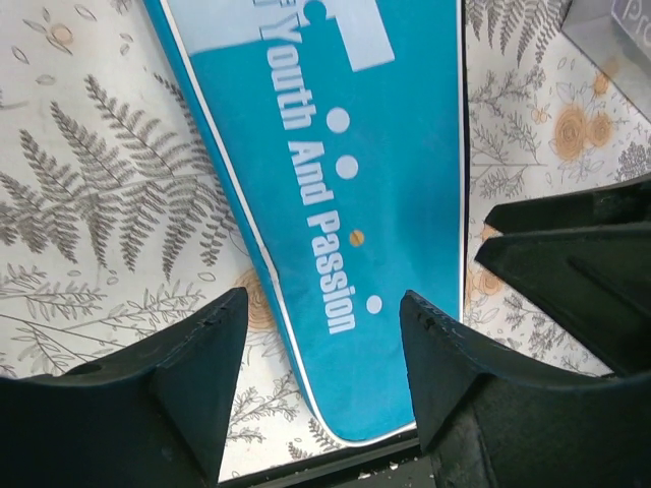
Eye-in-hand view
Prompt: Estimate how far from the lens the point at (370, 200) is. [mm] Return JSON.
Response: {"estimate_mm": 214}

Prompt: Range to the point at (110, 27), in mm? Return JSON.
Response: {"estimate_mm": 180}

Prompt: the depth at the point at (494, 397), in mm? Return JSON.
Response: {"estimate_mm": 66}

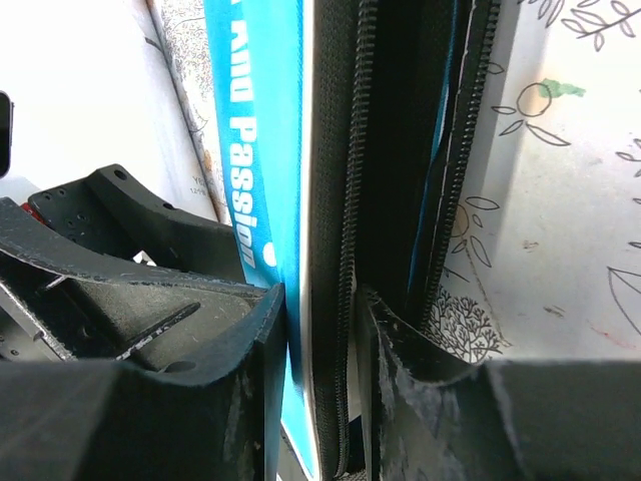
Prompt: Estimate how far from the lens the point at (477, 113) is. [mm] Return JSON.
Response: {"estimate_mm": 109}

Prompt: Range to the point at (622, 38), in mm? Return JSON.
Response: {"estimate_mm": 79}

Prompt: the depth at the point at (107, 223), in mm? Return JSON.
Response: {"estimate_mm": 211}

